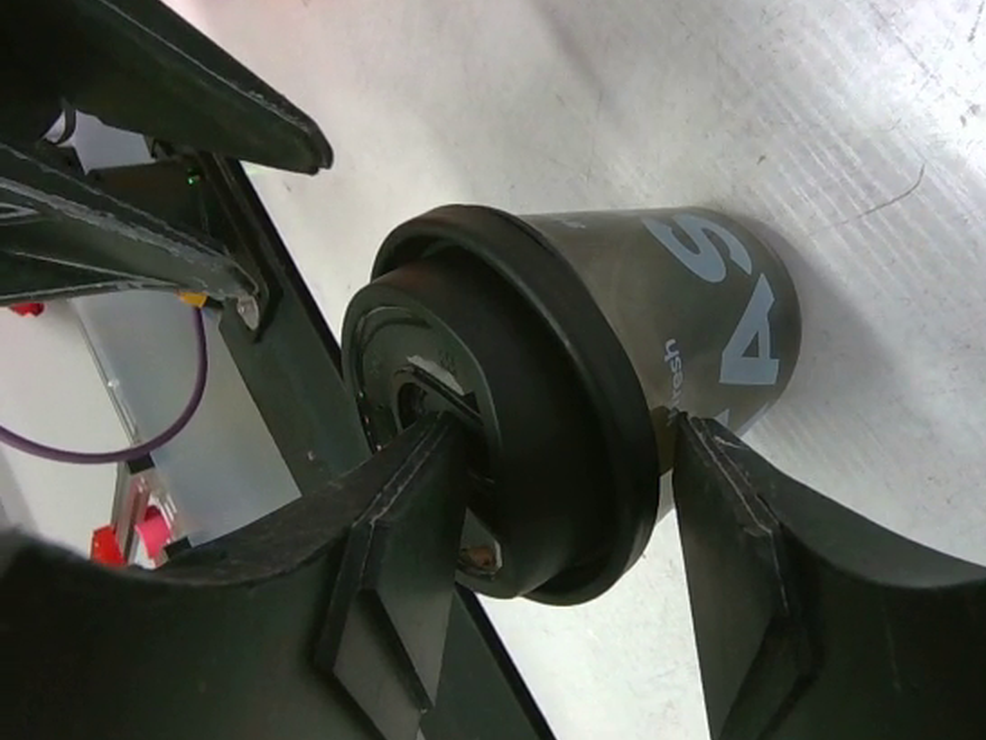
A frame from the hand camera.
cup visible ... yes
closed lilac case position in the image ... not in frame
